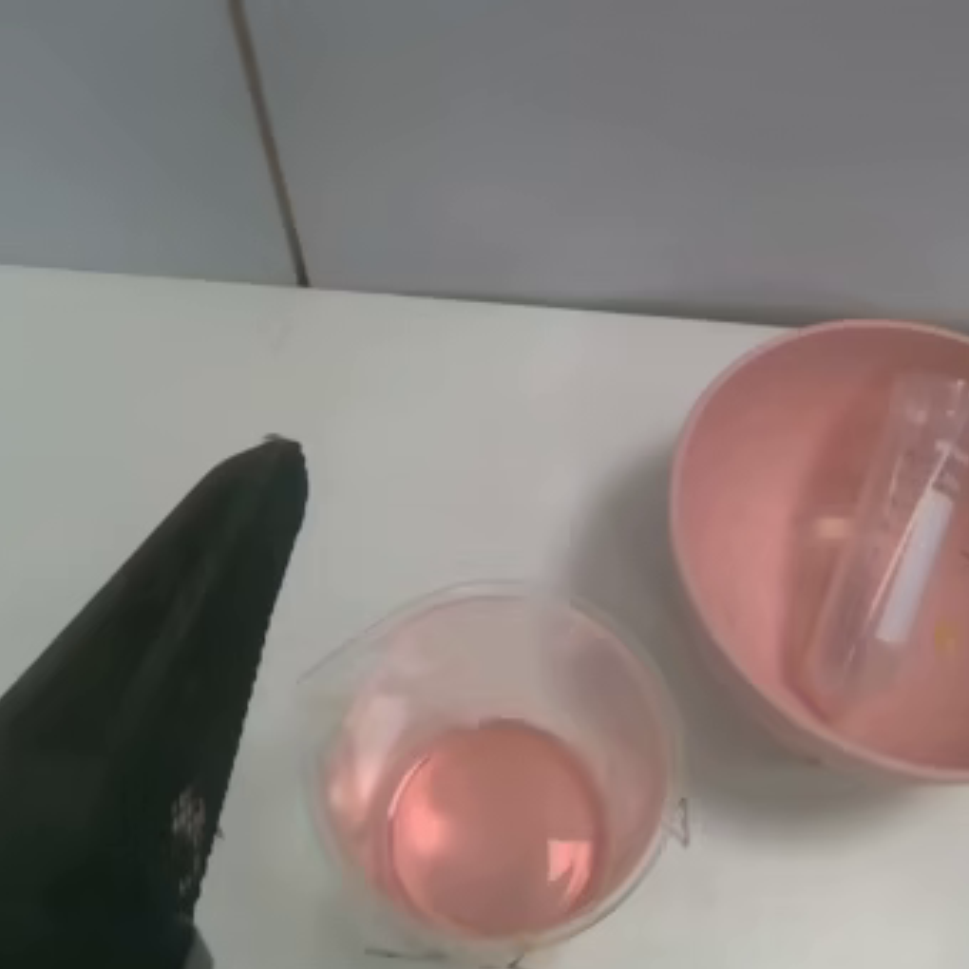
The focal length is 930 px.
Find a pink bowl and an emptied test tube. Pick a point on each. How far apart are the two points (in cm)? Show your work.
Pink bowl: at (776, 446), depth ≈ 32.0 cm
Emptied test tube: at (916, 483), depth ≈ 31.3 cm
Gap in the image plane ≈ 4.8 cm
Depth gap = 32.0 − 31.3 = 0.7 cm
Straight-line distance = √(gap in the image plane² + depth gap²) = √(4.8² + 0.7²) = 4.9 cm
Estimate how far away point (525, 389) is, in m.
0.367
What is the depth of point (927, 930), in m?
0.283
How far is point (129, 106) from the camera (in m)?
0.309
